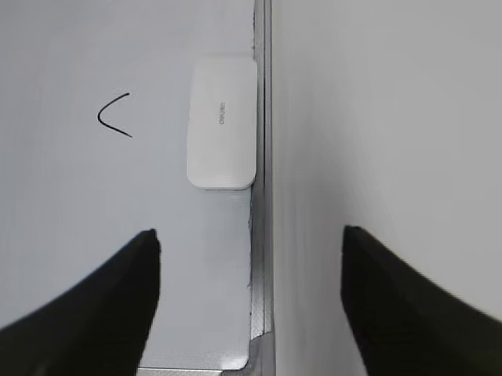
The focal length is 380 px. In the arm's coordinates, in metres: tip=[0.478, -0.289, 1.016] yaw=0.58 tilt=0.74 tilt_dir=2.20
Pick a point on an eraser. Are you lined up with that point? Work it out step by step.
Eraser: at (223, 126)
Where the gripper would land if lowered vertically: (254, 279)
Gap right in the image ≈ -0.027 m
Gap up in the image ≈ 0.136 m
Image right, in the arm's axes = (cos(yaw), sin(yaw)) = (cos(0.58), sin(0.58)) = (0.836, 0.548)
Image up, in the arm's axes = (-sin(yaw), cos(yaw)) = (-0.548, 0.836)
Move = gap right × image right + gap up × image up = -0.027 × (0.836, 0.548) + 0.136 × (-0.548, 0.836) = (-0.097, 0.099) m
New position = tip + move = (0.478, -0.289) + (-0.097, 0.099) = (0.381, -0.190) m
Length of the move = √((-0.097)² + 0.099²) = 0.139 m
Lined up (within 0.02 m)? 0.139 ≥ 0.02, so no
